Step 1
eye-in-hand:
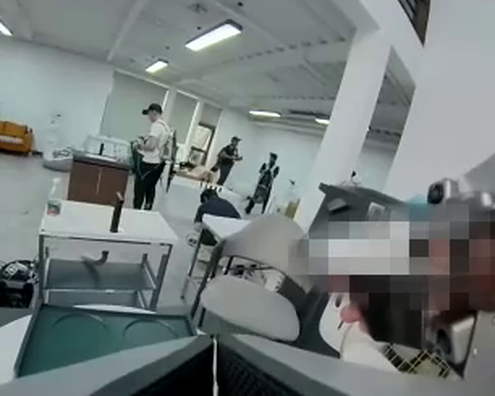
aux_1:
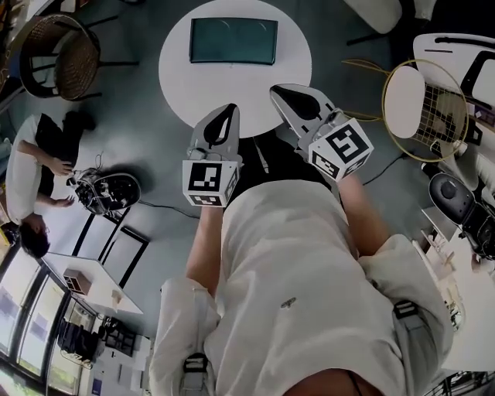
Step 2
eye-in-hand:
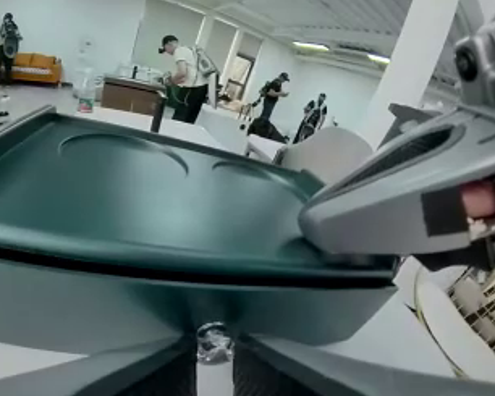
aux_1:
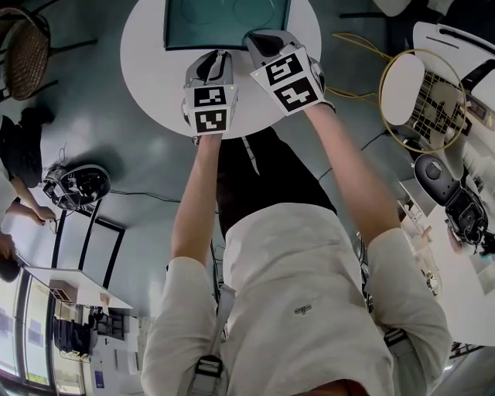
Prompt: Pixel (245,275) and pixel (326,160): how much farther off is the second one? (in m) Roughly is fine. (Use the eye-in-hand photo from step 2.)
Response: Estimated 1.0m.

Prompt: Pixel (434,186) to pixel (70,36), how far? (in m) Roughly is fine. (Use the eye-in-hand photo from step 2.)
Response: Around 6.7m.

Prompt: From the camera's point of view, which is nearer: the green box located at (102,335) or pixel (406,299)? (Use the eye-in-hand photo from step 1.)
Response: The closer one is pixel (406,299).

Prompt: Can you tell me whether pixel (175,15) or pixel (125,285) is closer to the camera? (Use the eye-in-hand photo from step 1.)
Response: Going with pixel (125,285).

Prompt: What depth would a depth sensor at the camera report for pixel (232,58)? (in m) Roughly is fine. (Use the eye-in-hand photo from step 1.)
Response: 4.0m.

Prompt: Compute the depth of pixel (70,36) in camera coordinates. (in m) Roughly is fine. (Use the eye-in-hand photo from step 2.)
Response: I'd say 4.1m.

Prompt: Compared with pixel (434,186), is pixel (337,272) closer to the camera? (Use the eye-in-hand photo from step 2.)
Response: Nope.

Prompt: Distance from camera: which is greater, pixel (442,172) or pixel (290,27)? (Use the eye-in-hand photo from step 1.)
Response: It would be pixel (290,27).

